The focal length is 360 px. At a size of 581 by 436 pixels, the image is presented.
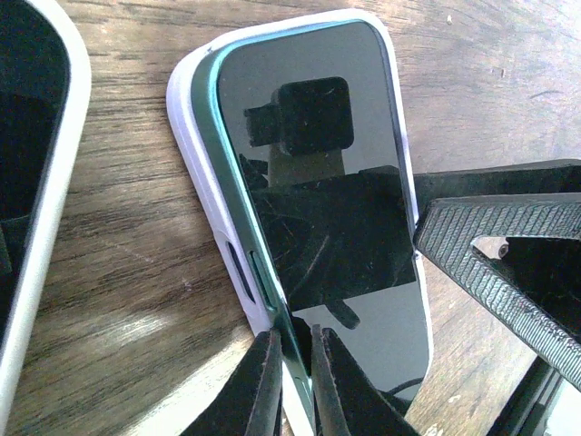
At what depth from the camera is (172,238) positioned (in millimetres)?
86

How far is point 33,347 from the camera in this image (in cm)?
7.0

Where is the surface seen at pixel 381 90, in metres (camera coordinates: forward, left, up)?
(0.103, -0.025, 0.038)

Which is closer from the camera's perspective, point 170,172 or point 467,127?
point 170,172

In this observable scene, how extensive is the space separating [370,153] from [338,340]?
53 mm

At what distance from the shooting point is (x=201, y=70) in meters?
0.074

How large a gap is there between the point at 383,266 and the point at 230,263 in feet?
0.158

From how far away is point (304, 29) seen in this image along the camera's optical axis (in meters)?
0.084

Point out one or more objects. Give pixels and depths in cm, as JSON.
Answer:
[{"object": "pale phone case", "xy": [195, 154], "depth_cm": 7.9}]

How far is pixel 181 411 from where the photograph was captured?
0.308ft

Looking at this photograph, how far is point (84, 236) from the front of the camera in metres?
0.073

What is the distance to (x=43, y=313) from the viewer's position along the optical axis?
0.070m

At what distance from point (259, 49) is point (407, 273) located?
84 millimetres

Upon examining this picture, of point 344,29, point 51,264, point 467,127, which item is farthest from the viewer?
point 467,127

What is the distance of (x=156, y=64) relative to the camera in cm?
7.8

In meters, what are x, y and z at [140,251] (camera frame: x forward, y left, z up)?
(0.081, 0.035, -0.007)

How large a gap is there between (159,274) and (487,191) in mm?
118

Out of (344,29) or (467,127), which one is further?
(467,127)
